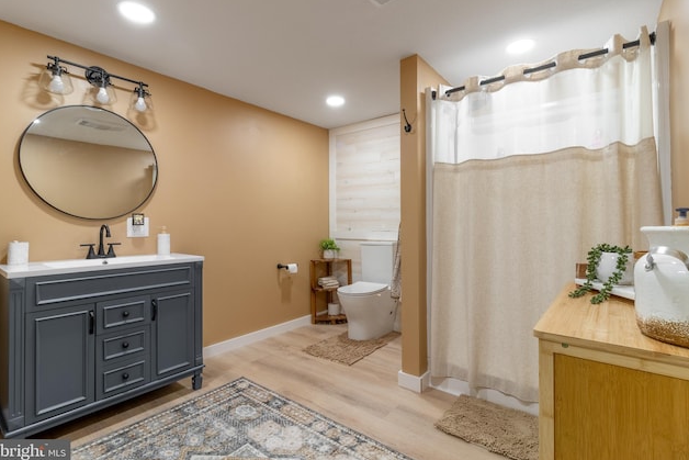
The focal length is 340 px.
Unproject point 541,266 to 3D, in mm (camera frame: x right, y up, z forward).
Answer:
(1188, -218, 2029)

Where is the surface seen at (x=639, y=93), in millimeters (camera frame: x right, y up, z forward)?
(1546, 713, 1764)

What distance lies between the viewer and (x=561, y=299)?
1.30 m

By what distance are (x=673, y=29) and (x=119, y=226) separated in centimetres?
347

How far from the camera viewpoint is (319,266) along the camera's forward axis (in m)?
4.22

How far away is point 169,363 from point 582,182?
111 inches

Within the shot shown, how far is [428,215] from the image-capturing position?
2.47 m

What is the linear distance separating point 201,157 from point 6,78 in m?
1.25

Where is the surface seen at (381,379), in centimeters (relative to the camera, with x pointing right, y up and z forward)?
(28, -114, 258)

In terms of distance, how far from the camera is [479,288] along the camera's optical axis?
2.24m

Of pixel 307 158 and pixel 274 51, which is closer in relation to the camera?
pixel 274 51

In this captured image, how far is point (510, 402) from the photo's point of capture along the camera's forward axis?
2.16 m

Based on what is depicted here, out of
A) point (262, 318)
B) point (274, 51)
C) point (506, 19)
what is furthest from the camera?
point (262, 318)

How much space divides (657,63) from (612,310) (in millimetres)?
1447

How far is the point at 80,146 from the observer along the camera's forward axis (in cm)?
230

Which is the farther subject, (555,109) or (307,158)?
(307,158)

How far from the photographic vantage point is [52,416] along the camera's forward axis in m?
1.81

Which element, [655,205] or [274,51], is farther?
[274,51]

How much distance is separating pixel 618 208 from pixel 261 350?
2918 millimetres

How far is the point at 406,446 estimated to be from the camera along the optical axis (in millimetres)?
1806

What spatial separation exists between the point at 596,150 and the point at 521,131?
0.41 m

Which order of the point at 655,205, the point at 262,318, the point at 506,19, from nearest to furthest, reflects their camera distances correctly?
the point at 655,205 < the point at 506,19 < the point at 262,318

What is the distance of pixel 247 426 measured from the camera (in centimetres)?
198
